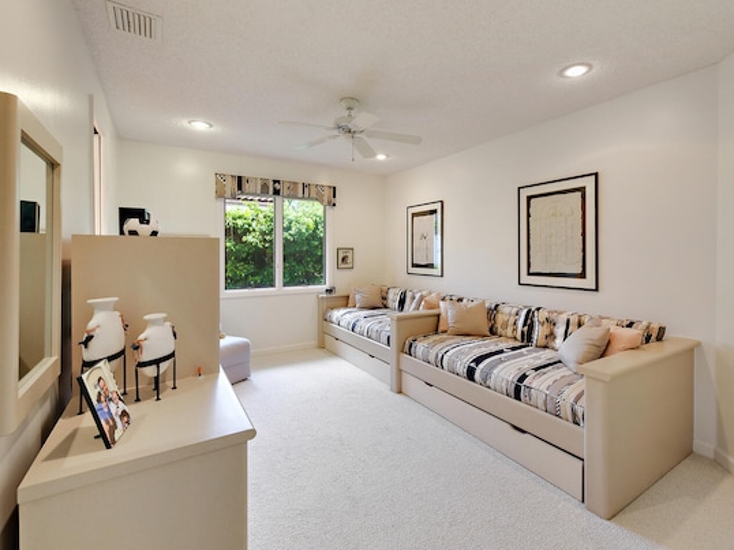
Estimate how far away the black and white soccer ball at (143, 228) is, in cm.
167.2
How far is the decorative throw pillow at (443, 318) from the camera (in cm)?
391.0
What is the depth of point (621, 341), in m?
2.535
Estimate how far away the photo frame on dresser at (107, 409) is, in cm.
108.7
